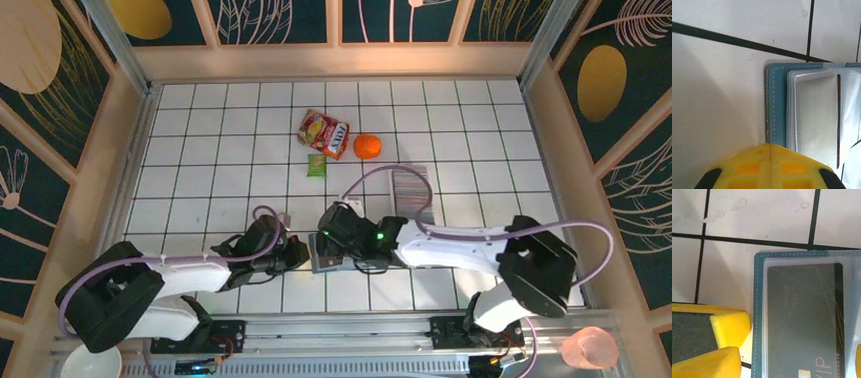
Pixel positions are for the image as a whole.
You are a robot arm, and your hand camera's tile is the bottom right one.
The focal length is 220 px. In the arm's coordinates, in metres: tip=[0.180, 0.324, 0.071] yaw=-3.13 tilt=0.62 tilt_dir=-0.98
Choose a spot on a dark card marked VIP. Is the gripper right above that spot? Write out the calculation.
Dark card marked VIP: at (803, 325)
Where the gripper would land: (824, 334)
Error right in the picture ~ -0.015 m
Error up in the picture ~ 0.005 m
Picture right, in the arm's axes = (cos(yaw), sin(yaw)) = (cos(-3.13), sin(-3.13)) = (-1.000, -0.012)
Picture up, in the arm's axes = (-sin(yaw), cos(yaw)) = (0.012, -1.000)
Move = error right * picture right + error up * picture up = -0.015 * (-1.000, -0.012) + 0.005 * (0.012, -1.000) = (0.015, -0.005) m
New position = tip + move = (0.180, 0.324) + (0.015, -0.005) = (0.195, 0.319) m
Distance to move = sqrt(0.015**2 + (-0.005)**2) = 0.016 m
Lined up (within 0.02 m)? 0.016 < 0.02, so yes
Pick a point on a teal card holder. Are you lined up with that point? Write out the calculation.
Teal card holder: at (758, 309)
Where the gripper would land: (824, 334)
Error right in the picture ~ -0.051 m
Error up in the picture ~ 0.015 m
Picture right, in the arm's axes = (cos(yaw), sin(yaw)) = (cos(-3.13), sin(-3.13)) = (-1.000, -0.012)
Picture up, in the arm's axes = (-sin(yaw), cos(yaw)) = (0.012, -1.000)
Move = error right * picture right + error up * picture up = -0.051 * (-1.000, -0.012) + 0.015 * (0.012, -1.000) = (0.051, -0.014) m
New position = tip + move = (0.180, 0.324) + (0.051, -0.014) = (0.231, 0.310) m
Distance to move = sqrt(0.051**2 + (-0.014)**2) = 0.053 m
Lined up (within 0.02 m)? 0.053 >= 0.02, so no
